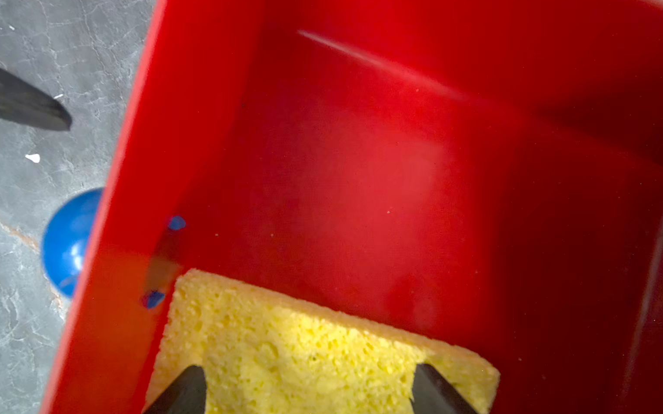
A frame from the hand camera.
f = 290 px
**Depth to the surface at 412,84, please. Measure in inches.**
Approx. 5.1 inches.

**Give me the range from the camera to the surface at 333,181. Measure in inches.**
Approx. 4.8 inches.

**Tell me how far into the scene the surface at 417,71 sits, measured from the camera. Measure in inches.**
Approx. 5.0 inches.

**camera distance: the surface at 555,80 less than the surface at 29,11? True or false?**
True.

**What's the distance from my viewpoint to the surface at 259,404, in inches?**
Approx. 3.9 inches.

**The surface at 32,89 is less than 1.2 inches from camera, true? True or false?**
False.

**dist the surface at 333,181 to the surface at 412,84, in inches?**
Approx. 2.1 inches.

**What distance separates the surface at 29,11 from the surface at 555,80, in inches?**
Approx. 14.2 inches.

